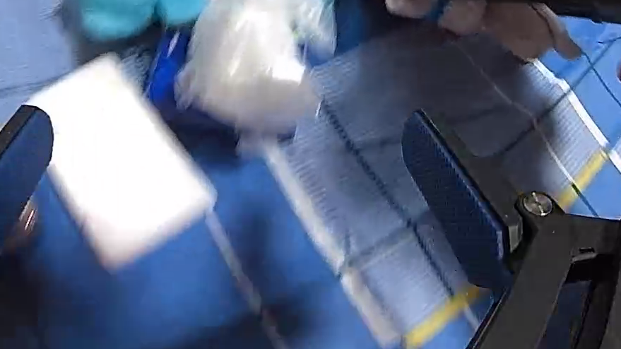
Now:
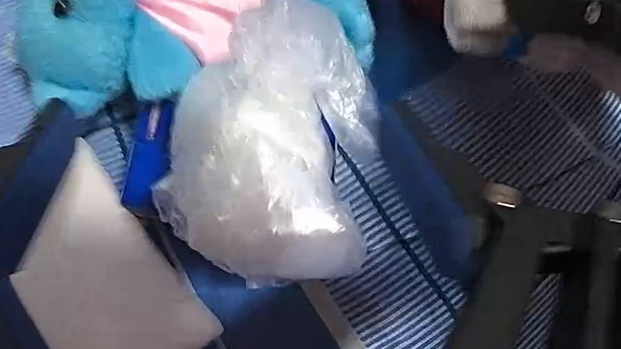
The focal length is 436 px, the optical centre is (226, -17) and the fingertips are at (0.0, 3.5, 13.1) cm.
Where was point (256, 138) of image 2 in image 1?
[252, 25]
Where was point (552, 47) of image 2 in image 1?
[461, 11]
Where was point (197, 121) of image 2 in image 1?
[211, 23]
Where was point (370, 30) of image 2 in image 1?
out of view
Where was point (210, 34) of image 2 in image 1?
out of view
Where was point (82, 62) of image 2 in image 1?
out of view
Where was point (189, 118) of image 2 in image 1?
[205, 24]
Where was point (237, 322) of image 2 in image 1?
[228, 202]
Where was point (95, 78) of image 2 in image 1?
[135, 8]
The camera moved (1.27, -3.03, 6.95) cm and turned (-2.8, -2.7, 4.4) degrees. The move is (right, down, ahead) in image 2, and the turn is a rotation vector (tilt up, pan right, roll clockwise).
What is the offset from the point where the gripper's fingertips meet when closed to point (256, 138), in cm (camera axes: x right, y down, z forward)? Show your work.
Match in image 1: (252, 25)
Lens distortion: small
Without the rotation = (252, 25) rotated by (2.8, 2.7, -4.4) degrees = (275, 1)
Shift in y = 1 − 138 = -137 px
Pixels from centre = 1 − (-17) = 18 px
Depth = (focal length × move down − pixels from centre × move ahead) / shift = (436 × (-3.03) − 18 × 6.95) / (-137) = (-1321.08 − 125.1) / (-137) = -1446.18 / (-137) = 10.6 cm
Right of the camera ≈ 0.8 cm
Down from the camera ≈ 3.9 cm
From the fingertips = (right, down, depth) − fingertips = (0.8, 3.9, 10.6) − (0.0, 3.5, 13.1) = (0.8, 0.4, -2.5) cm
Between the fingers? maybe
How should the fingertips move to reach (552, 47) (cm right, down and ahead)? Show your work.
Match in image 1: (461, 11)
Lens distortion: too large to triangulate
Depth ≈ 11.9 cm
Right of the camera ≈ 11.3 cm
Down from the camera ≈ 2.2 cm
From the fingertips = (right, down, depth) − fingertips = (11.3, 2.2, 11.9) − (0.0, 3.5, 13.1) = (11.3, -1.3, -1.2) cm
Between the fingers? no
